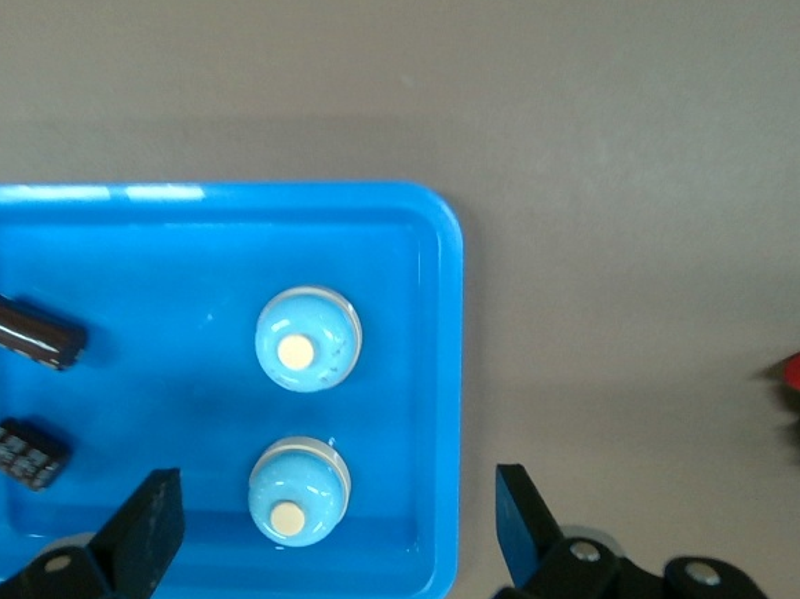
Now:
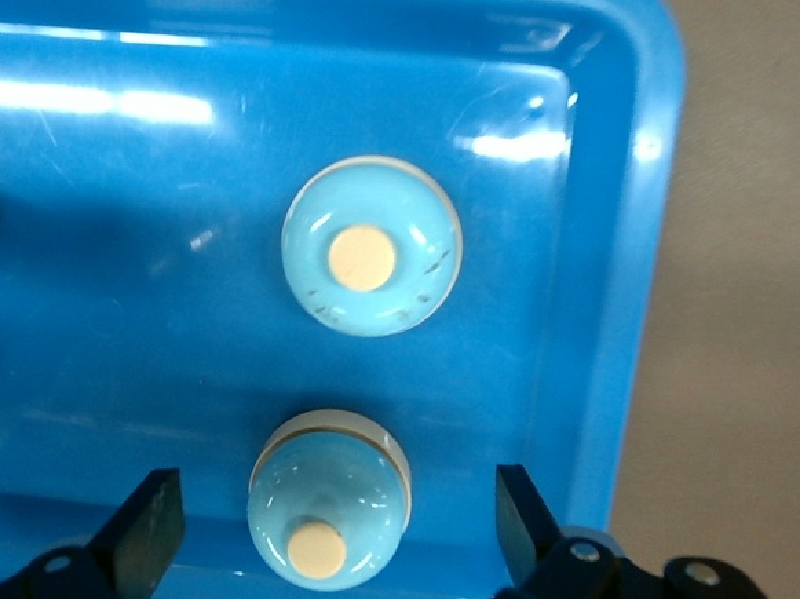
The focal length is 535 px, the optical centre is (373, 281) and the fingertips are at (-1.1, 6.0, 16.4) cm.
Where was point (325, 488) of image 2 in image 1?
[292, 483]
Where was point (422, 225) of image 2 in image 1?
[330, 328]
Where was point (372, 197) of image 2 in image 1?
[300, 316]
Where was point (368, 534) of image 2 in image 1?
[319, 509]
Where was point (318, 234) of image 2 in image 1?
[272, 339]
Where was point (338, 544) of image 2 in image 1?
[299, 514]
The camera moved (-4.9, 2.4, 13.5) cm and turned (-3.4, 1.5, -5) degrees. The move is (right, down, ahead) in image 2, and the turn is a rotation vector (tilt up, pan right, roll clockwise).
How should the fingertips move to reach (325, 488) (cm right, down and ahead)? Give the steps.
Same point in image 1: (292, 483)
Lens distortion: small
Corrected for the turn = (292, 483) rotated by (3.4, -1.5, 5) degrees = (264, 440)
Parallax in x = 264 - 325 = -61 px
Pixels from centre = 264 - 373 = -109 px
Depth = (focal length * move right - pixels from centre * move ahead) / parallax = (535 * (-4.9) - (-109) * 13.5) / (-61) = (-2621.5 - (-1471.5)) / (-61) = -1150 / (-61) = 18.9 cm
Right of the camera = (x - centre x) * depth / focal length = (325 - 373) * 18.9 / 535 = -1.7 cm
Down from the camera = (y - centre y) * depth / focal length = (488 - 281) * 18.9 / 535 = 7.3 cm
Offset = (right, down, depth) - fingertips = (-1.7, 7.3, 18.9) - (-1.1, 6.0, 16.4) = (-0.6, 1.3, 2.5) cm
Between the fingers? no
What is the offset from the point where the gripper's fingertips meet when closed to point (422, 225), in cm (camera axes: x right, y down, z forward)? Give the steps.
Same point in image 1: (330, 328)
Lens distortion: small
Corrected for the turn = (330, 328) rotated by (3.4, -1.5, 5) degrees = (313, 292)
Parallax in x = 313 - 422 = -109 px
Pixels from centre = 313 - 373 = -60 px
Depth = (focal length * move right - pixels from centre * move ahead) / parallax = (535 * (-4.9) - (-60) * 13.5) / (-109) = (-2621.5 - (-810)) / (-109) = -1811.5 / (-109) = 16.6 cm
Right of the camera = (x - centre x) * depth / focal length = (422 - 373) * 16.6 / 535 = 1.5 cm
Down from the camera = (y - centre y) * depth / focal length = (225 - 281) * 16.6 / 535 = -1.7 cm
Offset = (right, down, depth) - fingertips = (1.5, -1.7, 16.6) - (-1.1, 6.0, 16.4) = (2.6, -7.7, 0.2) cm
Between the fingers? no
